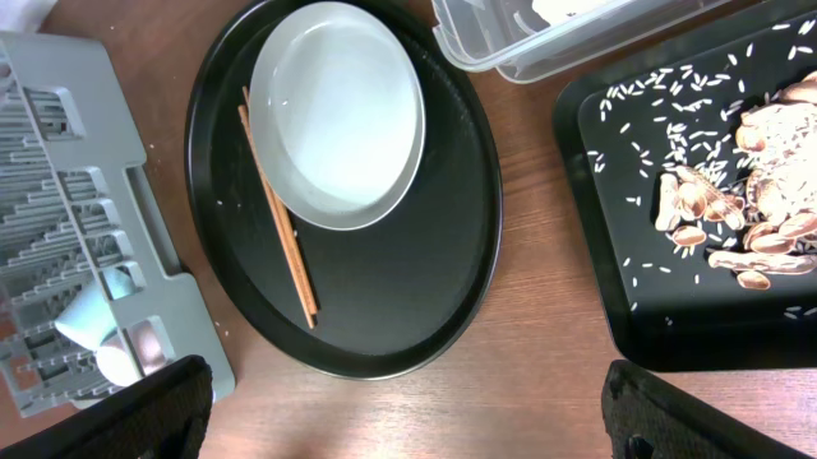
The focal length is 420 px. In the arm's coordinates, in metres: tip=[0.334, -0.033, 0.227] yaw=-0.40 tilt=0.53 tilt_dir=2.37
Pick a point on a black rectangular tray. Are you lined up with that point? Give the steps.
Black rectangular tray: at (707, 325)
Where the gripper would land: (563, 208)
Gap right in the image ≈ 0.097 m
Gap up in the image ≈ -0.068 m
Image right, in the arm's axes = (cos(yaw), sin(yaw)) = (cos(-0.40), sin(-0.40)) = (0.921, -0.389)
Image up, in the arm's axes = (-sin(yaw), cos(yaw)) = (0.389, 0.921)
Move = gap right · image right + gap up · image up = 0.097 · (0.921, -0.389) + (-0.068) · (0.389, 0.921) = (0.063, -0.100) m
Target = tip + move = (0.334, -0.033) + (0.063, -0.100) = (0.397, -0.133) m
Distance to move = √(0.063² + (-0.100)²) = 0.118 m
Lined up (within 0.02 m)? 0.118 ≥ 0.02, so no
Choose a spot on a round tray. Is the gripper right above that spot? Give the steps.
Round tray: at (401, 272)
Where the gripper would land: (563, 208)
Gap right in the image ≈ -0.132 m
Gap up in the image ≈ -0.072 m
Image right, in the arm's axes = (cos(yaw), sin(yaw)) = (cos(-0.40), sin(-0.40)) = (0.921, -0.389)
Image up, in the arm's axes = (-sin(yaw), cos(yaw)) = (0.389, 0.921)
Move = gap right · image right + gap up · image up = -0.132 · (0.921, -0.389) + (-0.072) · (0.389, 0.921) = (-0.150, -0.015) m
Target = tip + move = (0.334, -0.033) + (-0.150, -0.015) = (0.184, -0.048) m
Distance to move = √((-0.150)² + (-0.015)²) = 0.151 m
Lined up (within 0.02 m)? 0.151 ≥ 0.02, so no
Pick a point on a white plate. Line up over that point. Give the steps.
White plate: at (336, 96)
Where the gripper would land: (563, 208)
Gap right in the image ≈ -0.196 m
Gap up in the image ≈ 0.081 m
Image right, in the arm's axes = (cos(yaw), sin(yaw)) = (cos(-0.40), sin(-0.40)) = (0.921, -0.389)
Image up, in the arm's axes = (-sin(yaw), cos(yaw)) = (0.389, 0.921)
Move = gap right · image right + gap up · image up = -0.196 · (0.921, -0.389) + 0.081 · (0.389, 0.921) = (-0.149, 0.151) m
Target = tip + move = (0.334, -0.033) + (-0.149, 0.151) = (0.185, 0.118) m
Distance to move = √((-0.149)² + 0.151²) = 0.212 m
Lined up to begin with (within 0.02 m)? 0.212 ≥ 0.02, so no
